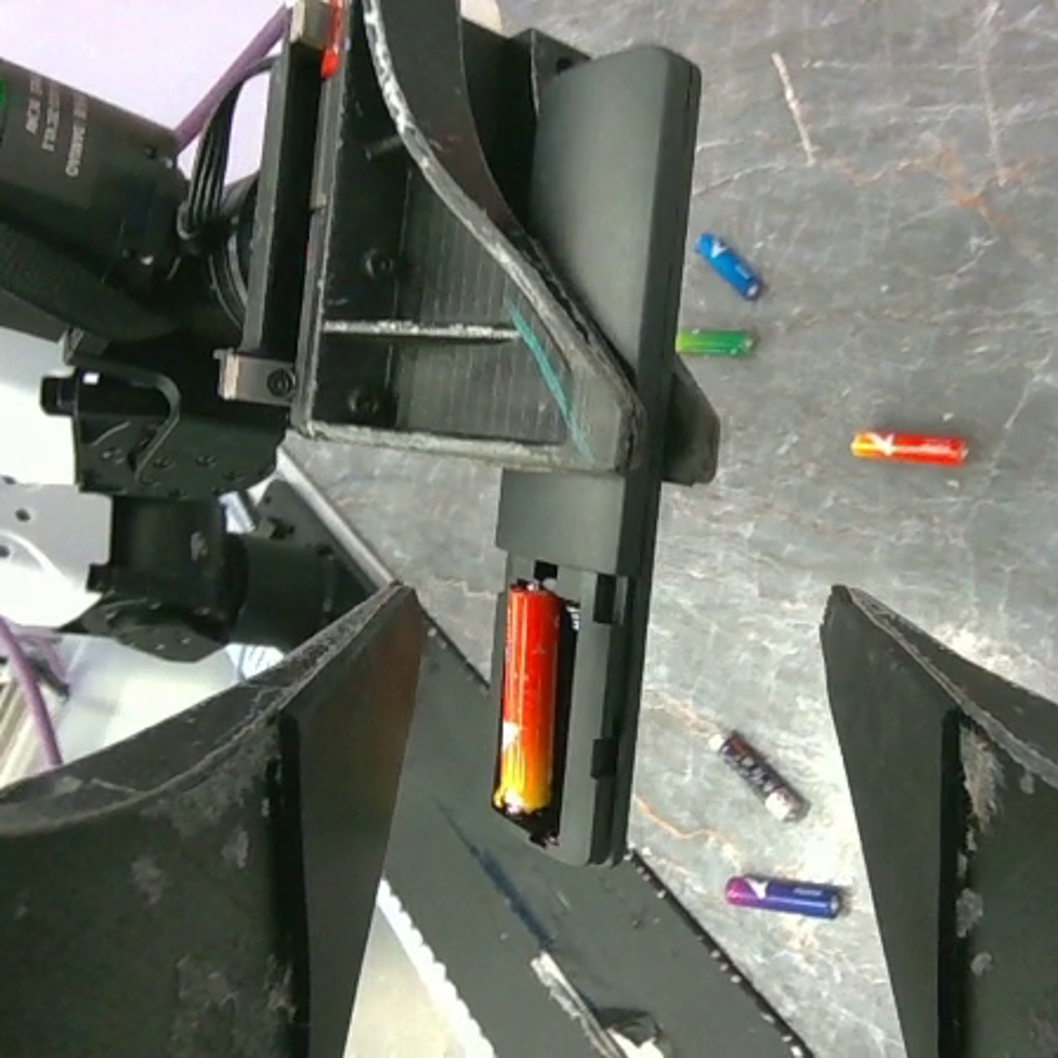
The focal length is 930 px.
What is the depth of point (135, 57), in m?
0.621
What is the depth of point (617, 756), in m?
0.168
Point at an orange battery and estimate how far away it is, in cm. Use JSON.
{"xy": [874, 445], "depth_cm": 35.1}
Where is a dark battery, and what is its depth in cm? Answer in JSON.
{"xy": [785, 804], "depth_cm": 34.4}
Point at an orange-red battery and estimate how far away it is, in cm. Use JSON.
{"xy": [532, 615], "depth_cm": 17.5}
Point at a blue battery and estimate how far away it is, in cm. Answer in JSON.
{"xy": [733, 268], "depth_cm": 41.1}
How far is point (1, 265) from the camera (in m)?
0.223
